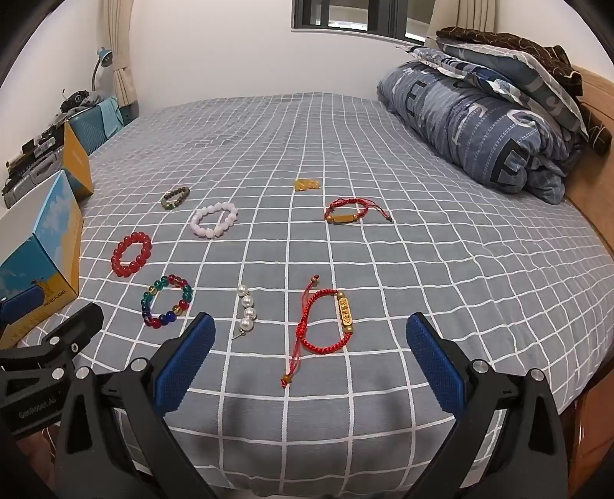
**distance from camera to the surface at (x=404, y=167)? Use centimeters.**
~50.6 centimeters.

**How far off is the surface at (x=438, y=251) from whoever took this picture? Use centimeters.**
~28.1 centimeters.

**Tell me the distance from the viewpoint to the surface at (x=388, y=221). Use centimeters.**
~32.6 centimeters.

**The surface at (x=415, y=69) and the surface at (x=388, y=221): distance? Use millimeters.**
~877 millimeters.

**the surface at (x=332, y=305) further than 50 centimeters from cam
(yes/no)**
No.

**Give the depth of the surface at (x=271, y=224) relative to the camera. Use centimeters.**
~31.0 centimeters.

